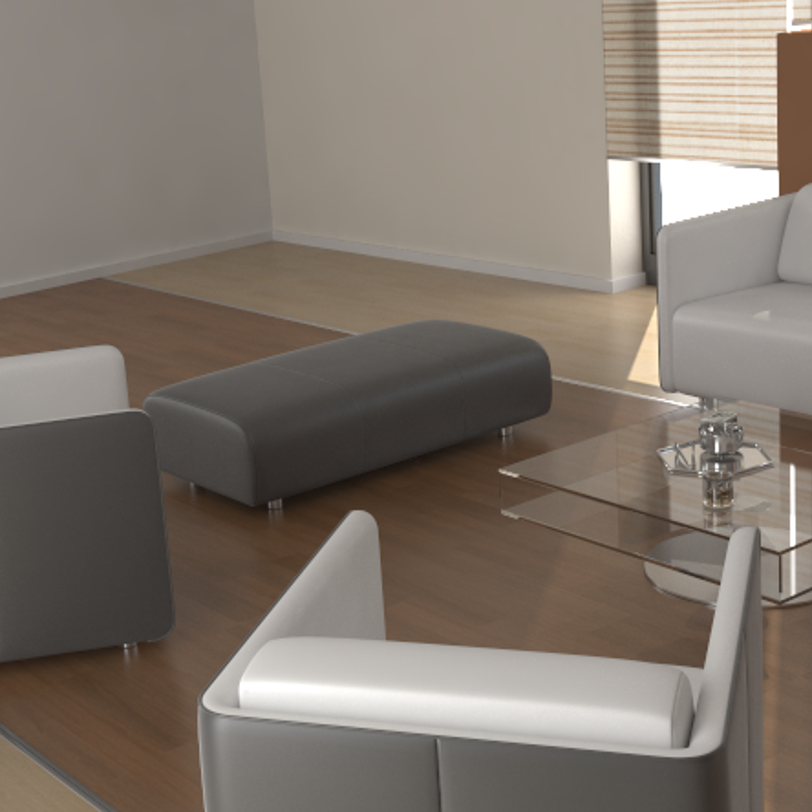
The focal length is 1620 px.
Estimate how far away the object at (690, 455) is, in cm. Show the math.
Endpoints: (661, 459), (771, 459)
True size ≈ 29.3 cm
Size in the image = 771 - 661 = 110 px
Depth = focal length × true size / size in the image = 1620 × 29.3 / 110 = 431.5 cm
